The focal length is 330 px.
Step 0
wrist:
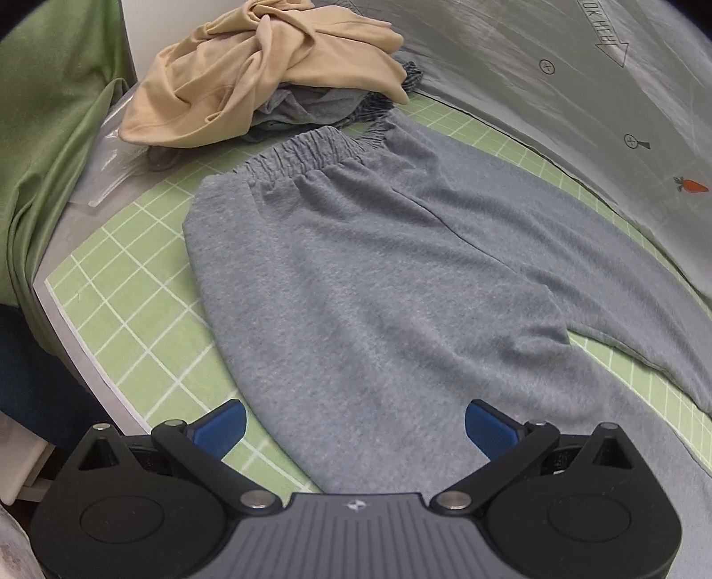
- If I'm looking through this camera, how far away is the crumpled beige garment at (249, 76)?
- 25.0cm
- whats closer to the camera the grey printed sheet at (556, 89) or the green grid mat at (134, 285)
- the green grid mat
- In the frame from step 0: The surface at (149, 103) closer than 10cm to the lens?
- no
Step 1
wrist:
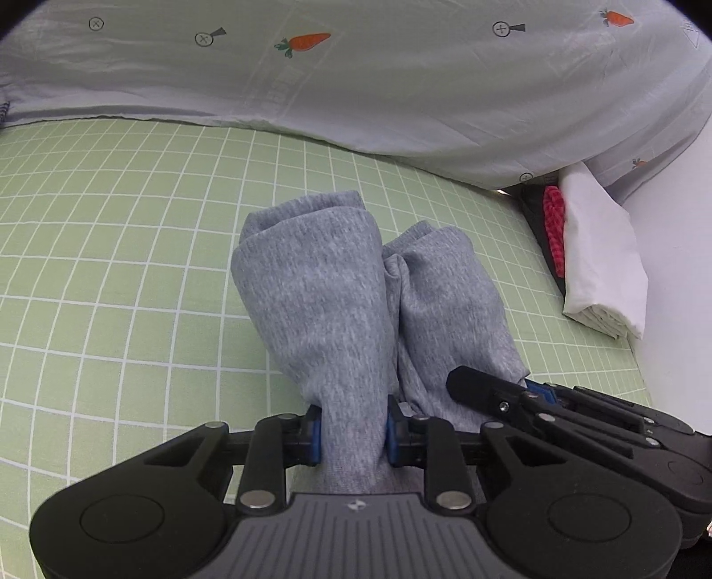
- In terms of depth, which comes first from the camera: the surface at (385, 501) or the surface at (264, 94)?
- the surface at (385, 501)
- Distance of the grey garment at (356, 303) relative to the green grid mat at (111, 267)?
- 24.9cm
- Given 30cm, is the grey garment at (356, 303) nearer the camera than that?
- yes
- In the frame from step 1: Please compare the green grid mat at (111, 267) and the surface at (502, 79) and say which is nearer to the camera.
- the green grid mat at (111, 267)
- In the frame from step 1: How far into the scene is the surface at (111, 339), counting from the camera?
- 21.2cm
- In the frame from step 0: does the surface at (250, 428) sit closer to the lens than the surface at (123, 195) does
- yes
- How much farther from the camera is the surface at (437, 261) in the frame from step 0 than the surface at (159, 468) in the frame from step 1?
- 23.5cm
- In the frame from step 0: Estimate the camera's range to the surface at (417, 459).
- 21.0cm
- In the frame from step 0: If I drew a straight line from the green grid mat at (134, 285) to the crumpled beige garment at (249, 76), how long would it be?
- 23.2cm
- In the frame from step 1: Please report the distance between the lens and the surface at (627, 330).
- 50.1cm
